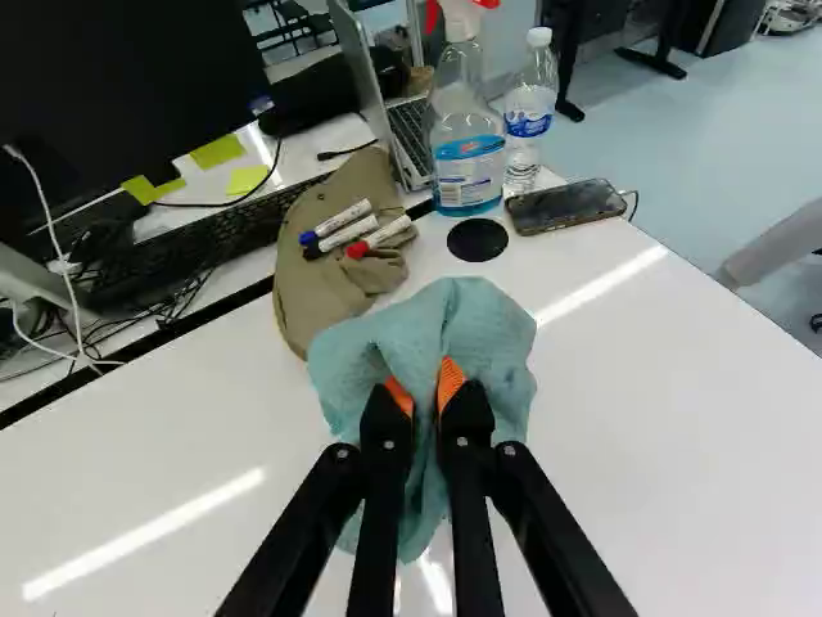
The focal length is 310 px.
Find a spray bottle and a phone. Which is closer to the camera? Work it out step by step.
Spray bottle: at (466, 131), depth ≈ 38.5 cm
Phone: at (588, 199), depth ≈ 45.5 cm
Depths: 38.5 < 45.5
Answer: spray bottle
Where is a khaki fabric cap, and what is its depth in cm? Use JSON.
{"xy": [329, 289], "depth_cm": 41.4}
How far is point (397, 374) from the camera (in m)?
0.14
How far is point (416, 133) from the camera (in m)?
0.60
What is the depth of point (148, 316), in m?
0.46
